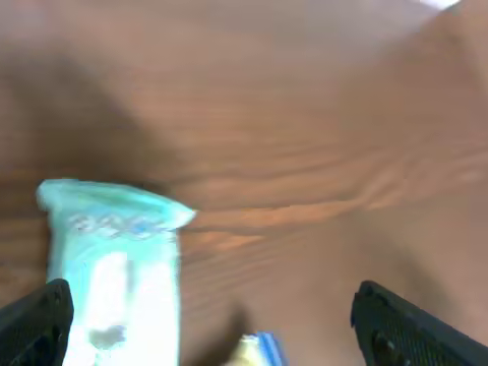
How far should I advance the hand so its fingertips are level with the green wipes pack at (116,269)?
~0.051 m
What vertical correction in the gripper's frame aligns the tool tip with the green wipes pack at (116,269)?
0.033 m down
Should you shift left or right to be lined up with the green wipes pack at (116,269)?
Left
